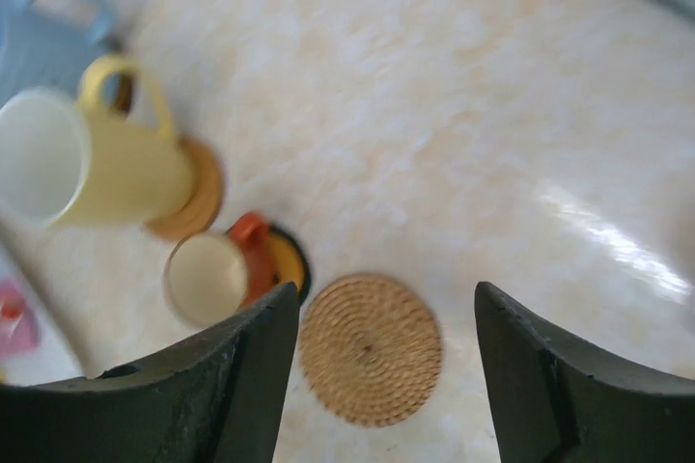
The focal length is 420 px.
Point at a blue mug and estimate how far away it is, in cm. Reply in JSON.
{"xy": [43, 50], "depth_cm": 29.9}
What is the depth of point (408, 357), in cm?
28.9
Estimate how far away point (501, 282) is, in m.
0.278
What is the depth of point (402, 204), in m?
0.298
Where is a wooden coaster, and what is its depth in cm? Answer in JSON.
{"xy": [371, 346], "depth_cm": 29.7}
